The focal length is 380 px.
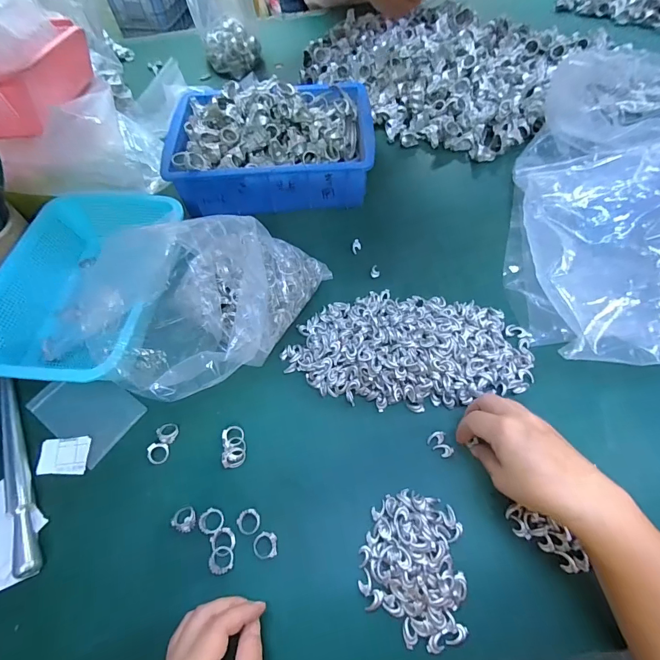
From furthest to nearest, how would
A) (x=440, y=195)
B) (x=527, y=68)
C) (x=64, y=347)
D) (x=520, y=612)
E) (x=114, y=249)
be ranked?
(x=527, y=68), (x=440, y=195), (x=114, y=249), (x=64, y=347), (x=520, y=612)

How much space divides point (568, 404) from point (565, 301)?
0.114 meters

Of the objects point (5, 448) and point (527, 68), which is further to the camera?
point (527, 68)

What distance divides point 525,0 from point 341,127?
0.700 meters

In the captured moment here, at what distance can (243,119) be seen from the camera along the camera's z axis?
1.794 feet

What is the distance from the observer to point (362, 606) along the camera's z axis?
1.096 ft

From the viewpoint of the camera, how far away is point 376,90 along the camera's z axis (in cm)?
66.7

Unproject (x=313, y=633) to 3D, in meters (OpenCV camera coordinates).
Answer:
(-0.014, 0.263, 0.330)

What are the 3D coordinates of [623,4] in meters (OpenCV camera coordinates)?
(0.631, -0.699, 0.819)

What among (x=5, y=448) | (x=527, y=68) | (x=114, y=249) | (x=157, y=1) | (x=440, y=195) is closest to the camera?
(x=5, y=448)

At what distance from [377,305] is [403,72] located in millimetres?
460

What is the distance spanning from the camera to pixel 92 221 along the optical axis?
1.724ft

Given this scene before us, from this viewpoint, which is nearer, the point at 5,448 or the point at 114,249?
the point at 5,448

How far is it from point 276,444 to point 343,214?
0.359 metres

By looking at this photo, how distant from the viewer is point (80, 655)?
1.081 ft

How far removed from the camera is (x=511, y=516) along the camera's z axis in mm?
359

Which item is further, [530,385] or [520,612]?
[530,385]

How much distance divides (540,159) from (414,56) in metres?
0.309

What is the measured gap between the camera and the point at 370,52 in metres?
0.731

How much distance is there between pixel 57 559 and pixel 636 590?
49.1cm

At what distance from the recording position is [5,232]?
0.474 m

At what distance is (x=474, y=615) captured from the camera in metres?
0.325

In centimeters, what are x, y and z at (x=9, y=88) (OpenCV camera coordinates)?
(-38.7, -29.2, 46.1)
